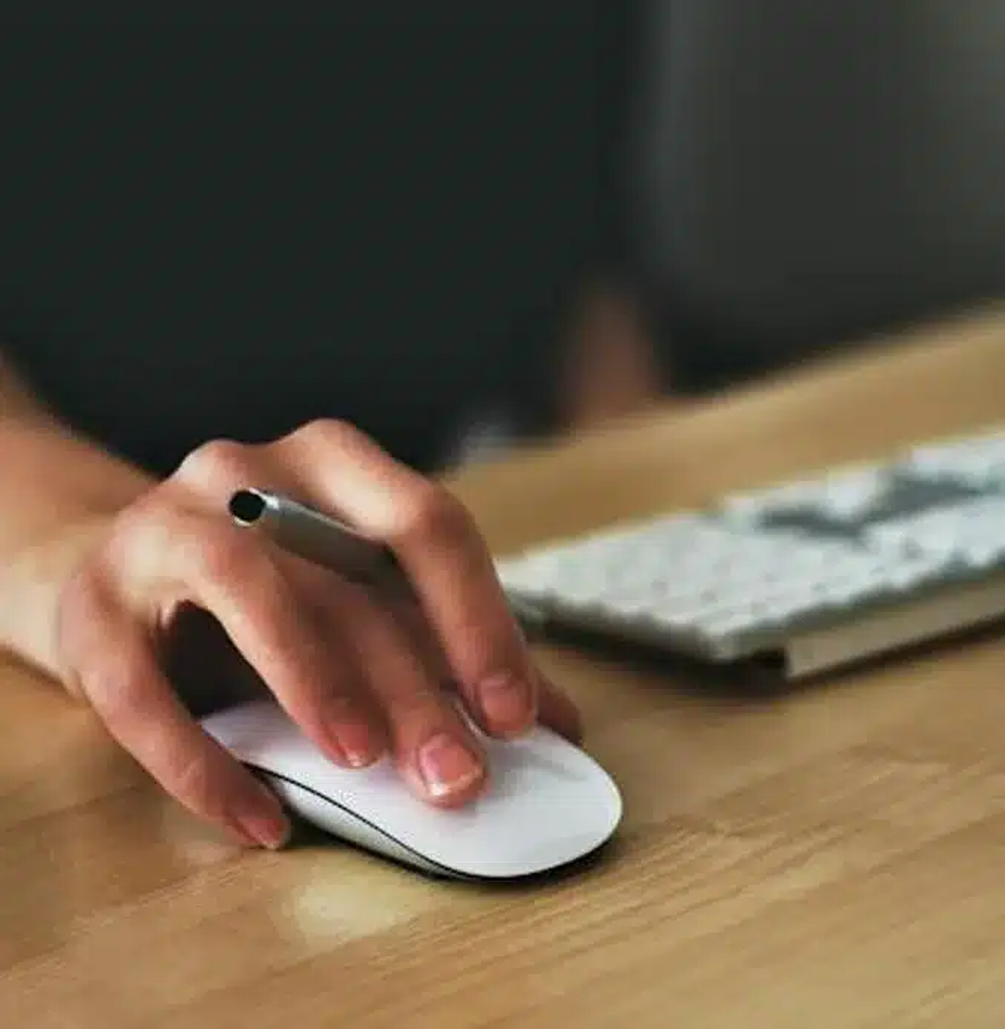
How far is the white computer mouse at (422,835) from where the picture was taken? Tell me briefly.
Looks like 0.735 meters.
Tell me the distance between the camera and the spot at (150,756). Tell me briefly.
Around 0.779 meters.
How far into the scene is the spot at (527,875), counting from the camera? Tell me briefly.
0.734 meters from the camera.
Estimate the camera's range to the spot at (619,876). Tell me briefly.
0.738 meters, roughly.
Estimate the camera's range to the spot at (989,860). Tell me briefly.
Estimated at 0.731 meters.
